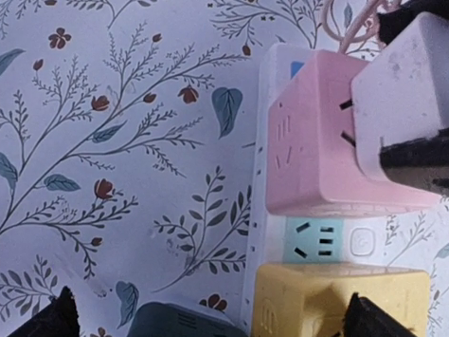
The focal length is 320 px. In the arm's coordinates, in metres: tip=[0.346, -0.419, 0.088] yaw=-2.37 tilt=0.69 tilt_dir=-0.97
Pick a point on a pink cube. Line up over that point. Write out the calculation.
Pink cube: pixel (317, 180)
Spot straight below the gripper: (192, 280)
Gap right in the image ≈ 0.035 m
Gap up in the image ≈ 0.045 m
Image right, in the arm's axes = (cos(yaw), sin(yaw)) = (cos(-2.37), sin(-2.37)) = (-0.717, -0.697)
Image up, in the arm's axes = (-sin(yaw), cos(yaw)) = (0.697, -0.717)
Move = gap right × image right + gap up × image up = 0.035 × (-0.717, -0.697) + 0.045 × (0.697, -0.717) = (0.006, -0.057) m
New position = tip + move = (0.346, -0.419) + (0.006, -0.057) = (0.352, -0.476) m
Distance to move = √(0.006² + (-0.057)²) = 0.057 m
Lined up to begin with (within 0.02 m)? 0.057 ≥ 0.02, so no
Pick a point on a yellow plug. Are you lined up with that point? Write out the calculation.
Yellow plug: pixel (302, 299)
Spot straight below the gripper: (192, 280)
Gap right in the image ≈ 0.030 m
Gap up in the image ≈ 0.006 m, ignoring height (the point only appears below the landing spot because of the viewpoint)
Image right, in the arm's axes = (cos(yaw), sin(yaw)) = (cos(-2.37), sin(-2.37)) = (-0.717, -0.697)
Image up, in the arm's axes = (-sin(yaw), cos(yaw)) = (0.697, -0.717)
Move = gap right × image right + gap up × image up = 0.030 × (-0.717, -0.697) + 0.006 × (0.697, -0.717) = (-0.017, -0.025) m
New position = tip + move = (0.346, -0.419) + (-0.017, -0.025) = (0.329, -0.444) m
Distance to move = √((-0.017)² + (-0.025)²) = 0.030 m
Lined up (within 0.02 m)? 0.030 ≥ 0.02, so no
